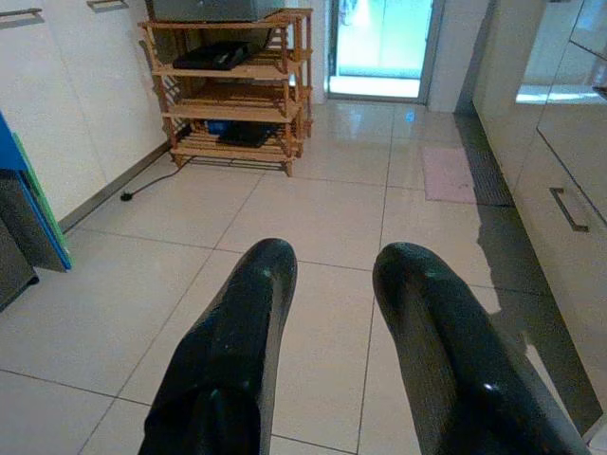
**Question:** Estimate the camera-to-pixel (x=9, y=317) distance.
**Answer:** The distance from the camera to pixel (x=9, y=317) is 41.1 inches.

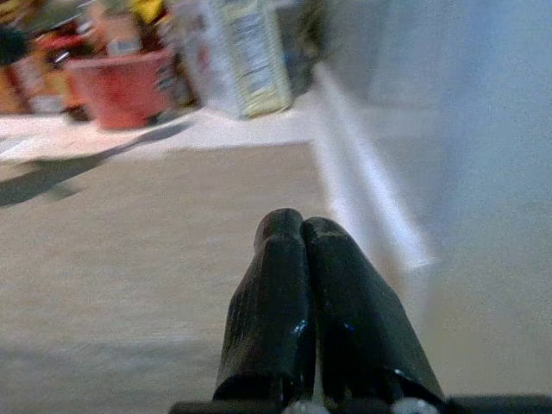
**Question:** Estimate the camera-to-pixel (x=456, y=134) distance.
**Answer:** The distance from the camera to pixel (x=456, y=134) is 4.1 inches.

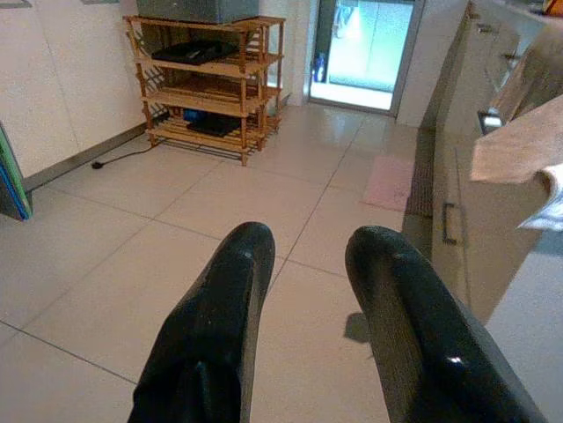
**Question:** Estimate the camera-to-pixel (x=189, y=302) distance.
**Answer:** The distance from the camera to pixel (x=189, y=302) is 2.6 inches.

